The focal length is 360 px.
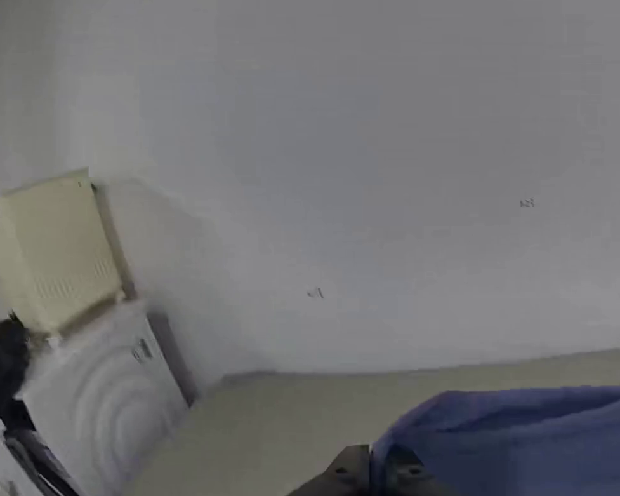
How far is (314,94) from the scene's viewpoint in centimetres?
93.1

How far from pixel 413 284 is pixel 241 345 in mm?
638

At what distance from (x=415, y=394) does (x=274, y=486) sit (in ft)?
1.504

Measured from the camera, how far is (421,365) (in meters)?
1.043

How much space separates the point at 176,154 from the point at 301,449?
37.05 inches

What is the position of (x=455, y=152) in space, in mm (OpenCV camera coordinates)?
(365, -256, 862)

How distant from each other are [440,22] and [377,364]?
1020 mm

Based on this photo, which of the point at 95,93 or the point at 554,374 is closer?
the point at 554,374

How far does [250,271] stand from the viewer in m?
1.138

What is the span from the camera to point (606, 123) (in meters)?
0.704

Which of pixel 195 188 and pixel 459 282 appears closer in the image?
pixel 459 282

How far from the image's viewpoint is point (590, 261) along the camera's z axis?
0.807 meters

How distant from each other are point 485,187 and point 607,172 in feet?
1.190

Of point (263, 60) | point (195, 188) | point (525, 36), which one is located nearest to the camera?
point (525, 36)

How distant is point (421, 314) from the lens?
1004 mm

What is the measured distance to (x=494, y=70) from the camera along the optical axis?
0.774 metres

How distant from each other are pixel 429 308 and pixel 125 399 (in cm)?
98.7

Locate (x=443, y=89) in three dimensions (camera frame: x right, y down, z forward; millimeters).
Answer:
(320, -417, 828)

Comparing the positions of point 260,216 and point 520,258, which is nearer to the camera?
point 520,258

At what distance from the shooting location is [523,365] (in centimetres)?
87.6

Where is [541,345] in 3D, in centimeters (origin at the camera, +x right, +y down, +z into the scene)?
(69.9, 28.4, 90.7)

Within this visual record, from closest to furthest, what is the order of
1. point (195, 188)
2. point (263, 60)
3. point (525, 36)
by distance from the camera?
point (525, 36), point (263, 60), point (195, 188)

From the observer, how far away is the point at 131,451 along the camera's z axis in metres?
0.929
